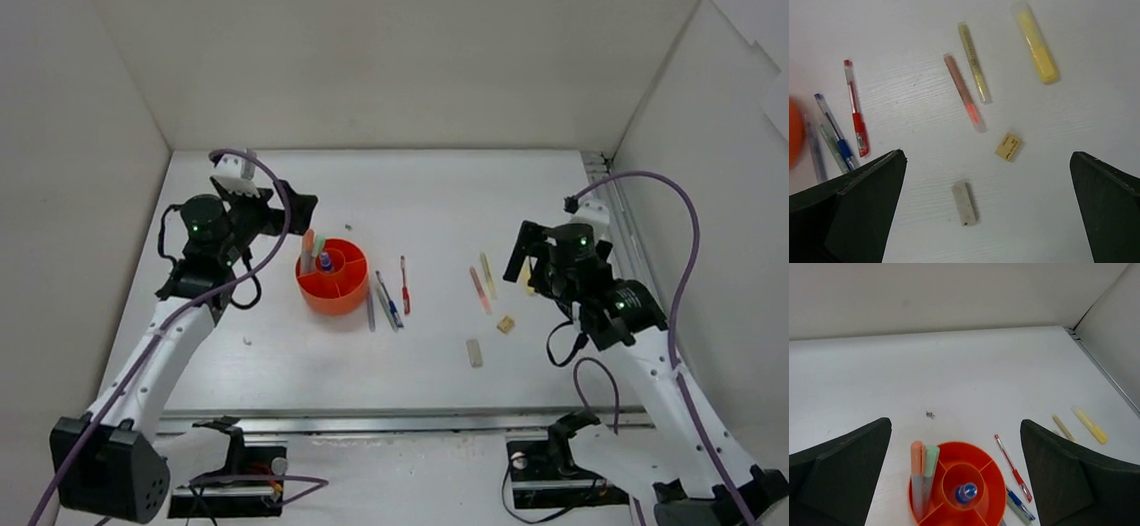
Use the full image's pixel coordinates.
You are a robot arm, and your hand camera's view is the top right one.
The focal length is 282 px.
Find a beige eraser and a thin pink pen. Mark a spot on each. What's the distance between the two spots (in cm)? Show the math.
Beige eraser: pixel (1007, 146), depth: about 36.2 cm
Thin pink pen: pixel (964, 91), depth: about 38.4 cm
Offset in the image plane: about 9.3 cm
Depth offset = 38.4 - 36.2 = 2.2 cm
Straight-line distance = sqrt(offset in the image plane^2 + depth offset^2) = sqrt(9.3^2 + 2.2^2) = 9.6 cm
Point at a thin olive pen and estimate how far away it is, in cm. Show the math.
Pixel: (973, 62)
Edge pixels: (961, 22), (987, 103)
Apparent span = sqrt((987 - 961)^2 + (103 - 22)^2) = 85 px
Actual span: about 11.9 cm
Distance = focal length * actual span / apparent span = 282 * 11.9 / 85 = 39.5 cm
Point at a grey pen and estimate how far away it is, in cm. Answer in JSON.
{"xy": [814, 151], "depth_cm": 41.8}
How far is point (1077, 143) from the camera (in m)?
0.36
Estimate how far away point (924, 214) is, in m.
0.39
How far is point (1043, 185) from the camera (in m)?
0.36
